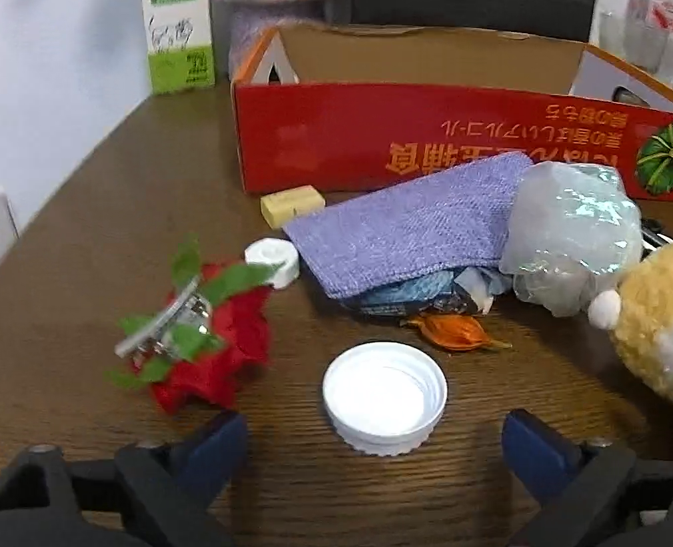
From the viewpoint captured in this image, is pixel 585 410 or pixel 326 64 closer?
pixel 585 410

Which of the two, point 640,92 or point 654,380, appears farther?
point 640,92

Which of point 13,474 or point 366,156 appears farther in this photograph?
point 366,156

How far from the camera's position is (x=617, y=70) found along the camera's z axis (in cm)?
39.3

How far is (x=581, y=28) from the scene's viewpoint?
1.437ft

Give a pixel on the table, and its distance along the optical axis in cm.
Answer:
(48, 249), 27.0 cm

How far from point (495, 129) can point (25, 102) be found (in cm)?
68.0

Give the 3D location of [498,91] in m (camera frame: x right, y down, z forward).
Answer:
(0.090, -0.104, 0.259)

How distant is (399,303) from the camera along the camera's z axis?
0.636 ft

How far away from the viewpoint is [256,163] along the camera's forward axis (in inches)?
11.40

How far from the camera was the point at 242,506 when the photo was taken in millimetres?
146

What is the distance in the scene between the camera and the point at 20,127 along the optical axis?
635 millimetres

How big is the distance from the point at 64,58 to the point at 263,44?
1.359 feet

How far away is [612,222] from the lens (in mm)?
166

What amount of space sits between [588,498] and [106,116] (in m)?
0.728

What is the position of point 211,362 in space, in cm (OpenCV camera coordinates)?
(-4.0, 2.8, 15.5)

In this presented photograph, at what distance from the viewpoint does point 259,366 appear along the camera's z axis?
196 millimetres

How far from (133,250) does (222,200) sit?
67 millimetres
